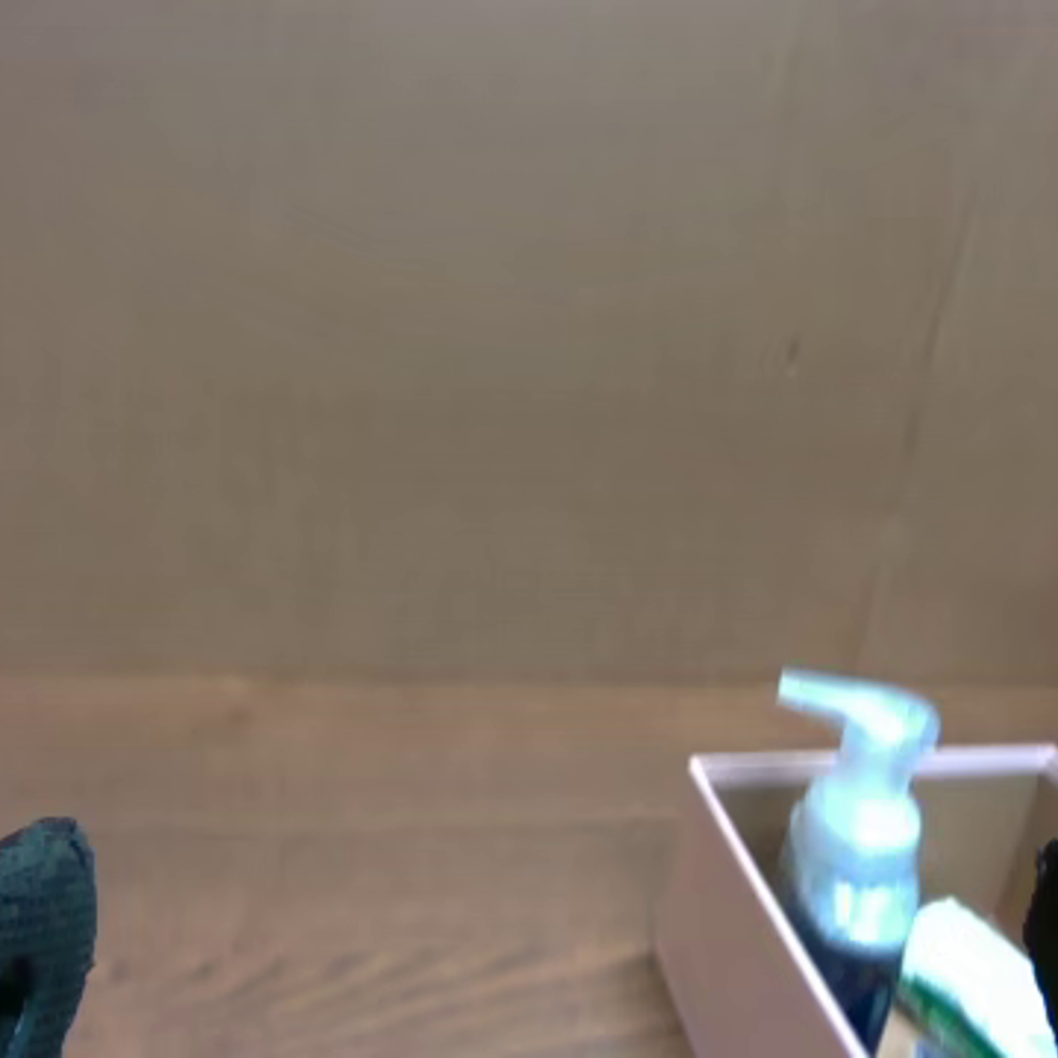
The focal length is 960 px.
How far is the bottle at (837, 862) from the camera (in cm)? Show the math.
Physical size: about 4.8 cm
Edges: (780, 862), (915, 862)
Size in the image = 915 - 780 = 135 px
Depth = focal length * physical size / size in the image = 960 * 4.8 / 135 = 34.1 cm
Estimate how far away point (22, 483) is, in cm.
56.0
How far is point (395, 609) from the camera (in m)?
0.634
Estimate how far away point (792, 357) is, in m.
0.620
